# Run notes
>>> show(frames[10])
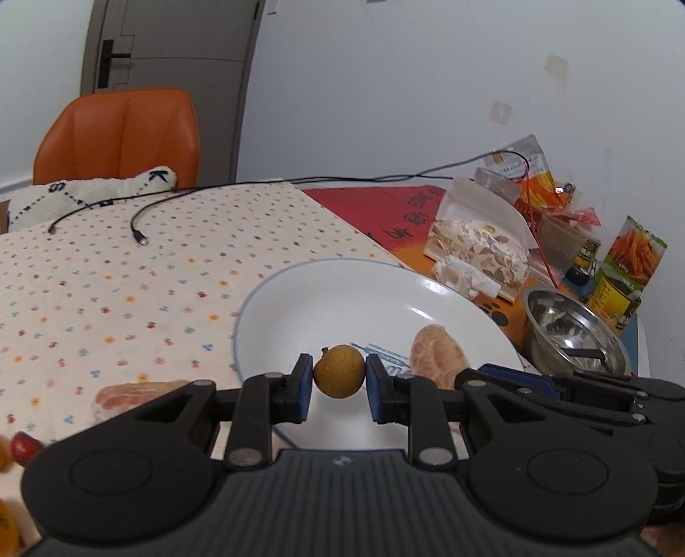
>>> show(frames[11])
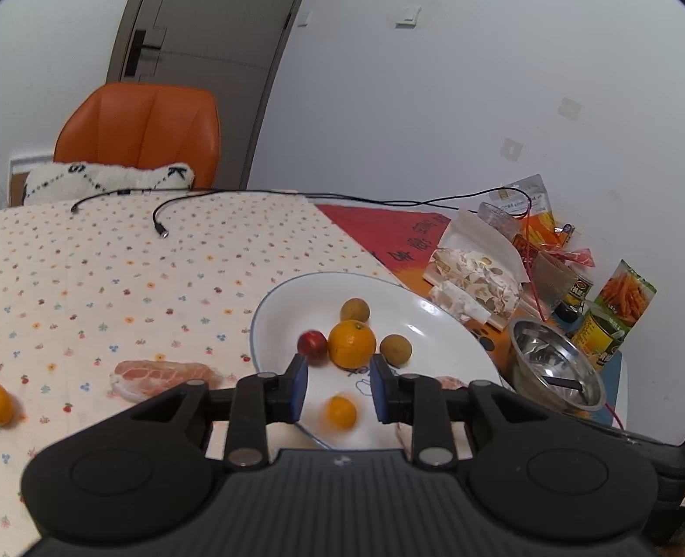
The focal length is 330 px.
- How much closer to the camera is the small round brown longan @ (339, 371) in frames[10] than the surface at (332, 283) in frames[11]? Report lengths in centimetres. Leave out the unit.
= 15.9
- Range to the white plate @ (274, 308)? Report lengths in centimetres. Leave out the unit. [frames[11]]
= 24.7
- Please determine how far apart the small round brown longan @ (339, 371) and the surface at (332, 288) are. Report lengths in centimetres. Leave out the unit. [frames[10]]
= 13.5
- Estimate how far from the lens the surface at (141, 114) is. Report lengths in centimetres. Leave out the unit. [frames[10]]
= 63.9
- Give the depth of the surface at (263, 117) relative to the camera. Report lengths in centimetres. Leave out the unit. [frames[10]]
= 143.1
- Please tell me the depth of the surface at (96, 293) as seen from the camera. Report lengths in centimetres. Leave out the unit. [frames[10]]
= 23.2
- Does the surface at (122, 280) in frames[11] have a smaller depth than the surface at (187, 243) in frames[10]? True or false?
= true
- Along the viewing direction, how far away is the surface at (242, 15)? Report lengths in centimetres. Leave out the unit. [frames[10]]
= 121.0
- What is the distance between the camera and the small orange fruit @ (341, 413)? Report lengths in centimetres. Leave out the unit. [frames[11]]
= 20.0
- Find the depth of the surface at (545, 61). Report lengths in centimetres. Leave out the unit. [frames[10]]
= 53.5
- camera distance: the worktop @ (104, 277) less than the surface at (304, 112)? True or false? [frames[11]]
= true
